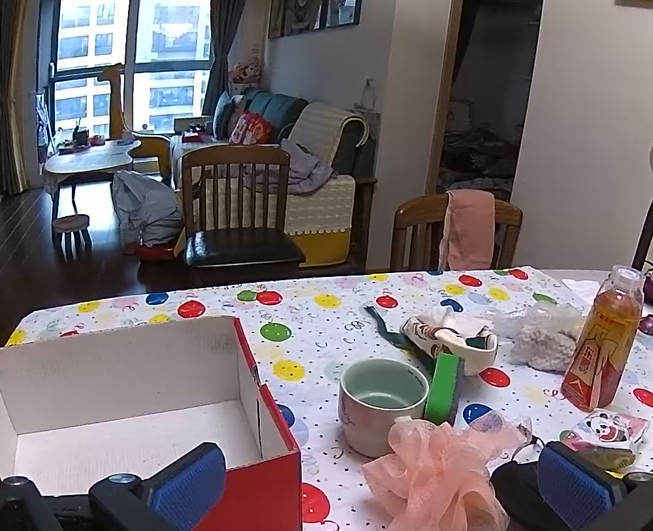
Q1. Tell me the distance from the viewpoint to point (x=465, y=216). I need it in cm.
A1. around 136.1 cm

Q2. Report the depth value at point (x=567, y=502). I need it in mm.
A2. around 100 mm

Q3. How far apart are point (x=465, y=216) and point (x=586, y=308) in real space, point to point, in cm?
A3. around 60.3 cm

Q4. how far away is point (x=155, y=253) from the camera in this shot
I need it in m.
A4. around 2.580 m

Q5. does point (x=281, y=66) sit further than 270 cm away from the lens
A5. yes

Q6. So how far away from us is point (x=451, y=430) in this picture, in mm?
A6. around 381 mm

